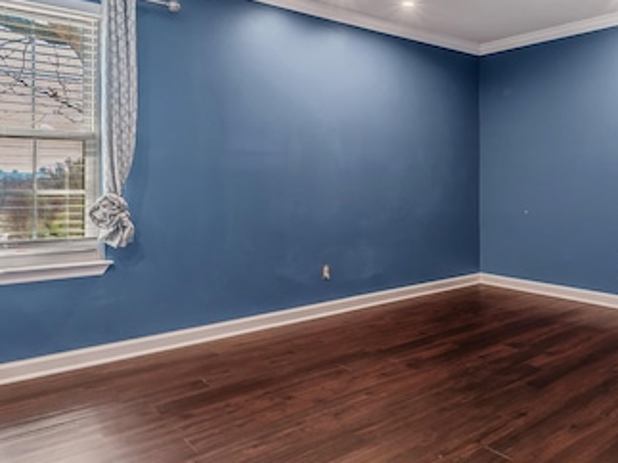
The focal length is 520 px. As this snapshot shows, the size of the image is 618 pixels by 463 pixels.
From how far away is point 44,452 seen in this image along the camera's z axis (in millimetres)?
2638

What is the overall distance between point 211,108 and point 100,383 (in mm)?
1914

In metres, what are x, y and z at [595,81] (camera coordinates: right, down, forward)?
(2.66, -1.39, 4.29)

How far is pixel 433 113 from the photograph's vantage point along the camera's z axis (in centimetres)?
513

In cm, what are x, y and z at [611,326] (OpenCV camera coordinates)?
(236, 76, 375)

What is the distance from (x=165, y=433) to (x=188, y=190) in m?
1.79

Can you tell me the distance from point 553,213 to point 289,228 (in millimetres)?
2562

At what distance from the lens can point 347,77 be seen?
459cm

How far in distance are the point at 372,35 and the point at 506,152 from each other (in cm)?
188

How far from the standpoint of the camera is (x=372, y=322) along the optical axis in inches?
170

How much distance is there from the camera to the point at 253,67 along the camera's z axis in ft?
13.6

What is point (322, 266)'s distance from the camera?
4598 mm

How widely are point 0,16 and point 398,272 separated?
11.5 feet

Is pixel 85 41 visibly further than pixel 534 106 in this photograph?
No

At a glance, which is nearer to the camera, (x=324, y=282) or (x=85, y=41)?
(x=85, y=41)

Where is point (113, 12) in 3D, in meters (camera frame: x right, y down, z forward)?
(-1.19, -1.41, 3.58)

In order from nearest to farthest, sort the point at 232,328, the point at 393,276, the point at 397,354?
1. the point at 397,354
2. the point at 232,328
3. the point at 393,276

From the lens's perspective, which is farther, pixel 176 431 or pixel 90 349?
pixel 90 349

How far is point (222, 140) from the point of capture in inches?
161

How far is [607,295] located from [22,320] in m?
4.37

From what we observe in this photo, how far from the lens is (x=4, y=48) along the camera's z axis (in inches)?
136

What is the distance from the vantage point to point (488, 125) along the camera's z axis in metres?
5.39

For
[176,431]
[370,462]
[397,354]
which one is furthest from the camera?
[397,354]
